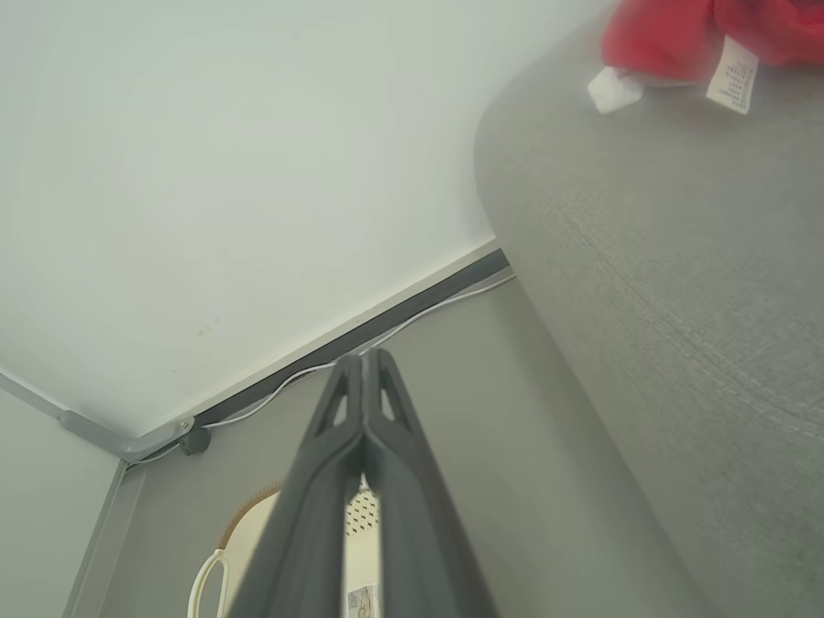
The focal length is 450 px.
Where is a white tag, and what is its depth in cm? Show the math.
Location: (731, 84)
Edge pixels: (725, 105), (746, 48)
Apparent size = √((746 − 725)² + (105 − 48)²) = 61 px
True size ≈ 3.1 cm
Depth = focal length × true size / apparent size = 450 × 3.1 / 61 = 22.9 cm
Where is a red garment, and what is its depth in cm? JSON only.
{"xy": [813, 11], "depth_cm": 19.7}
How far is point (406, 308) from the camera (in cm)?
90.9
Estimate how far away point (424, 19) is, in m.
0.601
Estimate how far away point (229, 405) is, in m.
1.049
